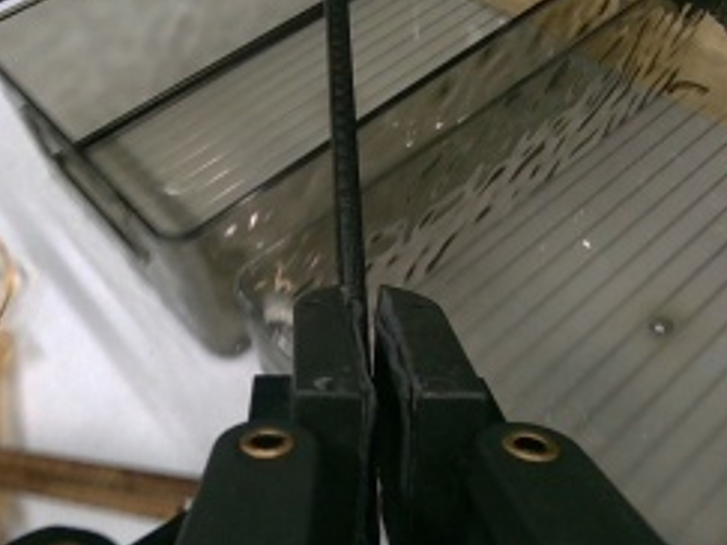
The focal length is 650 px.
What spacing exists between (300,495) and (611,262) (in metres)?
0.234

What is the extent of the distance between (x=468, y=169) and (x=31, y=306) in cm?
18.6

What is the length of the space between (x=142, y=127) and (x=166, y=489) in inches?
8.06

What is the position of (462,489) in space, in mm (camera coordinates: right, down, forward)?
(11, 25, 75)

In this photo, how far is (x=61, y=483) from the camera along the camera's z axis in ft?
0.612

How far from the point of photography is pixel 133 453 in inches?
8.89

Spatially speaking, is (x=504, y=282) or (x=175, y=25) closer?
(x=504, y=282)

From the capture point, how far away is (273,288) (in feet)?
0.602

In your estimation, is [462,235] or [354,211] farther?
[462,235]

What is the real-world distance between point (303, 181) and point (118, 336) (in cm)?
10.9

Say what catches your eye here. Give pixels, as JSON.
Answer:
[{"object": "stick", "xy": [342, 157]}]

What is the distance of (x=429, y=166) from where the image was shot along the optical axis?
0.214 metres

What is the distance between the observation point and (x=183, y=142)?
0.316 meters

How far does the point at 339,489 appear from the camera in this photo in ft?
0.247

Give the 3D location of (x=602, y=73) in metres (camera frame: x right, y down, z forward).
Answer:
(0.091, -0.077, 0.263)

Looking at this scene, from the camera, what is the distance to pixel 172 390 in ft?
0.786

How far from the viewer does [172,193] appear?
0.297 metres

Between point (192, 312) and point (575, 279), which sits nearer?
point (192, 312)
